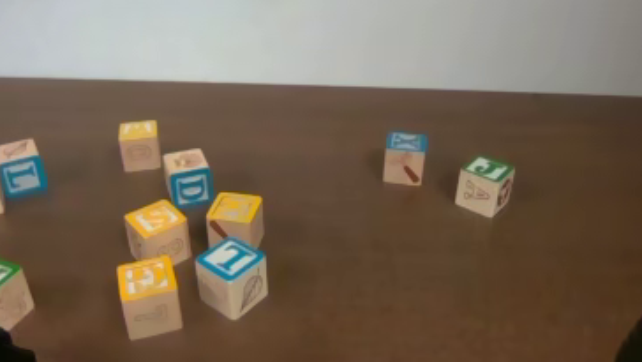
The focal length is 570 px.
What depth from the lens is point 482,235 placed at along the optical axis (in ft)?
1.336

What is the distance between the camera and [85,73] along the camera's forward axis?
63.0cm

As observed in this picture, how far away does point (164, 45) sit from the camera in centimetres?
60.9

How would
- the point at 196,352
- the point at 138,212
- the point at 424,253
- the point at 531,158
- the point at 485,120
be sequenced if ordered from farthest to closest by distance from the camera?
the point at 485,120 → the point at 531,158 → the point at 424,253 → the point at 138,212 → the point at 196,352

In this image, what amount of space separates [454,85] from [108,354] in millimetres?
451

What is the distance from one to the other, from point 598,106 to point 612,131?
0.055 metres

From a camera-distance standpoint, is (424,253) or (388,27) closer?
(424,253)

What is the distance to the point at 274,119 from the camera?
0.555 metres

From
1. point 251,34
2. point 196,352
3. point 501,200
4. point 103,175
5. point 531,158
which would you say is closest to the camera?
point 196,352

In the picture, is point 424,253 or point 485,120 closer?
point 424,253

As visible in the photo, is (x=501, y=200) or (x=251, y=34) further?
(x=251, y=34)

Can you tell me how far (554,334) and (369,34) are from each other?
365mm

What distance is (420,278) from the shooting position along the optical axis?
0.370 meters

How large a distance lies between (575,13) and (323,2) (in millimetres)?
253

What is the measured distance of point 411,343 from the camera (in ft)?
1.064

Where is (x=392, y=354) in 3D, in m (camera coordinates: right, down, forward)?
(0.038, 0.093, 0.317)

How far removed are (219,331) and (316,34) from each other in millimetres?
364

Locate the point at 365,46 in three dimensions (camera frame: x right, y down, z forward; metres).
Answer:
(0.047, -0.142, 0.602)

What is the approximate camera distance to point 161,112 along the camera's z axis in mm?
566

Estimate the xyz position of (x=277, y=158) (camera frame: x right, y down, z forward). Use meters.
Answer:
(-0.038, -0.020, 0.492)

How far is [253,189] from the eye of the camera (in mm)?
451

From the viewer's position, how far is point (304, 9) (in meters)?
0.583

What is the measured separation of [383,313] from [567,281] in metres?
0.123
